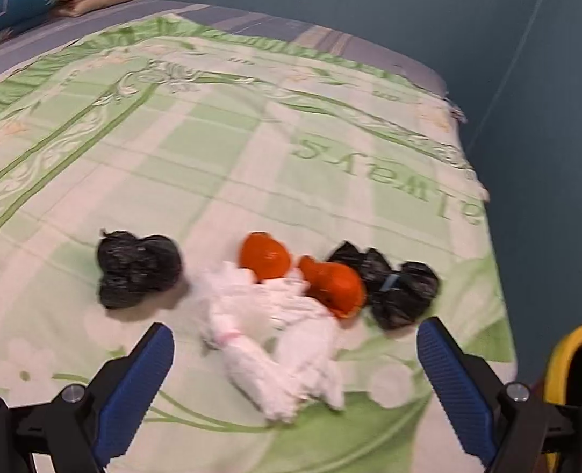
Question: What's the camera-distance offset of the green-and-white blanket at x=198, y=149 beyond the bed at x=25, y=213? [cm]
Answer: 15

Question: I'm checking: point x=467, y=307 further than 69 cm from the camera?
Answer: No.

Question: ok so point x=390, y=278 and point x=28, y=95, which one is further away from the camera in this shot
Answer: point x=28, y=95

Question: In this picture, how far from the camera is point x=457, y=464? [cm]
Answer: 22

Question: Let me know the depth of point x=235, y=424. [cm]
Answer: 22

